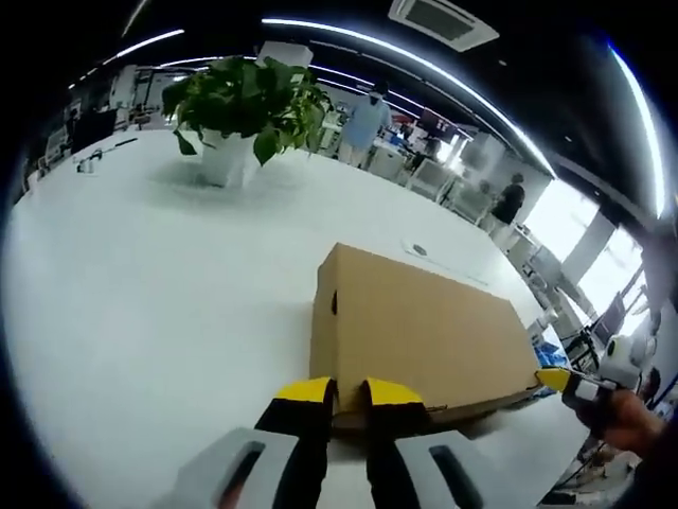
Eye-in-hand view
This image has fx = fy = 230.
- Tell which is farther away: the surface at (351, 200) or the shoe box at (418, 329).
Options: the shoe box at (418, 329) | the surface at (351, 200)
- the surface at (351, 200)
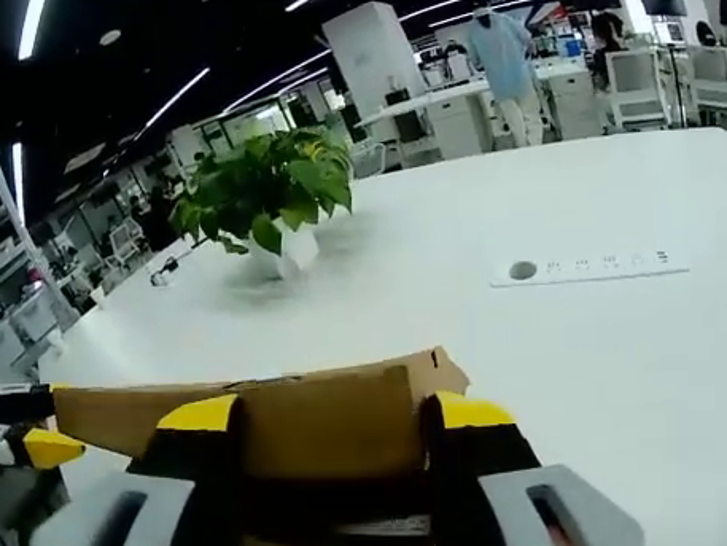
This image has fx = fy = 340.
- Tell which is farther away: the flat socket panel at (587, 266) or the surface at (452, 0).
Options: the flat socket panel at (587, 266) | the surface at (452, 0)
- the surface at (452, 0)
